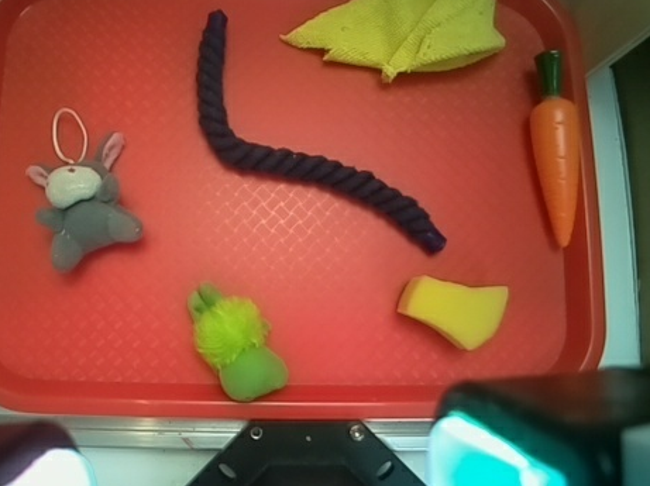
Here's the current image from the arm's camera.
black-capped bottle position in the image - not in the image
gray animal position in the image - 85,209
